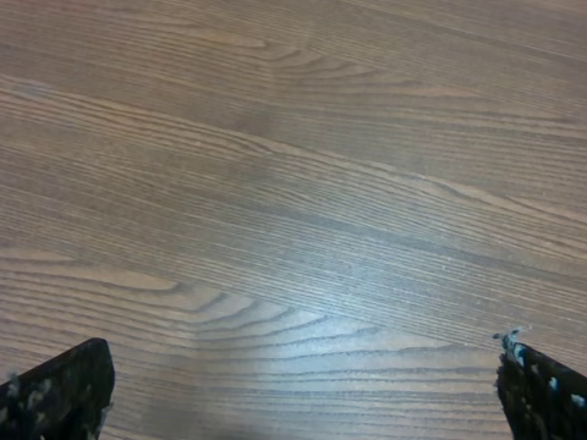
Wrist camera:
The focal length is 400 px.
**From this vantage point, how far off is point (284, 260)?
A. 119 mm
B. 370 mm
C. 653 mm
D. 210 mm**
B.

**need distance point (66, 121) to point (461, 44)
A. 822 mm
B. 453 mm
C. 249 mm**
B.

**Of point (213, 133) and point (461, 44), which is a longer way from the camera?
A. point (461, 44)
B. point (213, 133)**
A.

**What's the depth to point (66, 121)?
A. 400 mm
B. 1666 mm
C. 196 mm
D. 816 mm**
A.

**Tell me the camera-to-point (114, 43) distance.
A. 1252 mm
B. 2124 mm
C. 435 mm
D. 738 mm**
C.

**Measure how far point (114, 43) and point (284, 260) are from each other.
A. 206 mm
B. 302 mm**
B.

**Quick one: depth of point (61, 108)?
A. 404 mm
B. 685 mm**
A.

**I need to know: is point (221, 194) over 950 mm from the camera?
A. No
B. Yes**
A.

